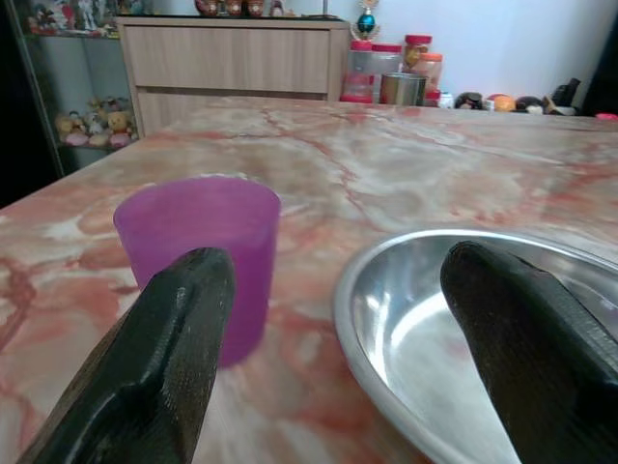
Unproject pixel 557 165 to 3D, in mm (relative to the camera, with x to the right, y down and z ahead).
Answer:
(328, -93, 524)

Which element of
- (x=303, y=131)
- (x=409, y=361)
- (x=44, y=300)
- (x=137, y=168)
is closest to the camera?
(x=409, y=361)

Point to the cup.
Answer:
(253, 280)

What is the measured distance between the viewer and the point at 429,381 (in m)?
0.193

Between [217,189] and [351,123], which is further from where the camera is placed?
[351,123]

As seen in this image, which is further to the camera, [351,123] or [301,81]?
[301,81]

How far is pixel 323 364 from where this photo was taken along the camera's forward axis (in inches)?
7.98

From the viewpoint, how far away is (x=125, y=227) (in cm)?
16.7

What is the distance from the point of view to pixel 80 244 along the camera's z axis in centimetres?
30.3

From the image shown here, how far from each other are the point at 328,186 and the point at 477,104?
1.187 meters

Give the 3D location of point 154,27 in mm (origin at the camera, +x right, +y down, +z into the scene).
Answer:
(-403, -527, 984)

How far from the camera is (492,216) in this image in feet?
1.228

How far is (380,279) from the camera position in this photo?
8.28 inches

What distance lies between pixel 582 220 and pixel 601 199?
0.265ft

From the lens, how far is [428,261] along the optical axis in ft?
0.757

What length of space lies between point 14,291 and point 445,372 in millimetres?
266

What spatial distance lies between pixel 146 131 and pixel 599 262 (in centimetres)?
116.2

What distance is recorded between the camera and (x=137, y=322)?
66mm
